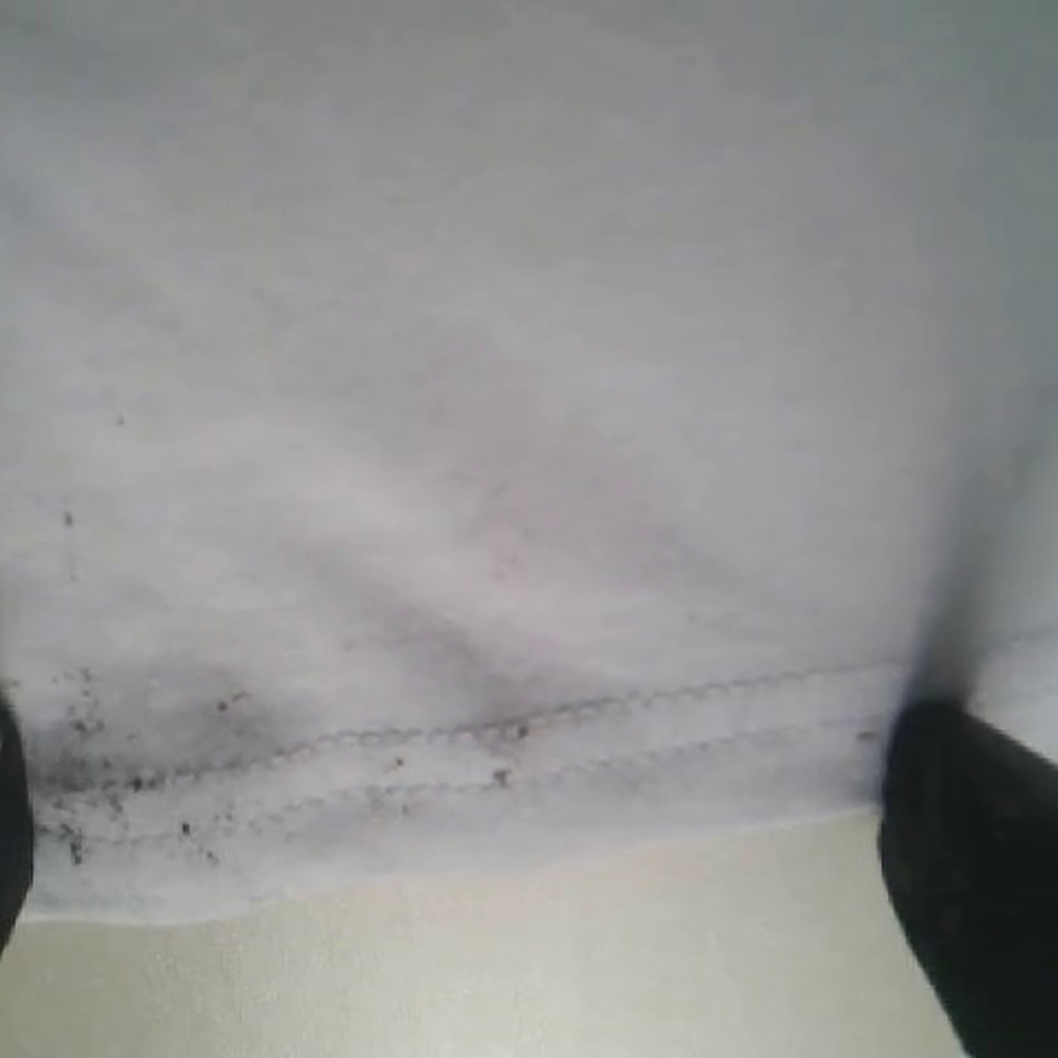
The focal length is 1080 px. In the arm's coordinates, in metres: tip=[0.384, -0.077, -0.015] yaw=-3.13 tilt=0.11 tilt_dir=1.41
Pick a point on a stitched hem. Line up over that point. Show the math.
Stitched hem: pixel (481, 732)
Going straight down, the gripper lands at: (469, 786)
Error right in the image ≈ 0.001 m
Error up in the image ≈ 0.006 m
Image right, in the arm's axes = (cos(yaw), sin(yaw)) = (cos(-3.13), sin(-3.13)) = (-1.000, -0.012)
Image up, in the arm's axes = (-sin(yaw), cos(yaw)) = (0.012, -1.000)
Move = error right × image right + error up × image up = 0.001 × (-1.000, -0.012) + 0.006 × (0.012, -1.000) = (-0.001, -0.006) m
Target = tip + move = (0.384, -0.077) + (-0.001, -0.006) = (0.383, -0.083) m
Distance to move = √((-0.001)² + (-0.006)²) = 0.006 m
Lined up to begin with (within 0.02 m)? 0.006 < 0.02, so yes
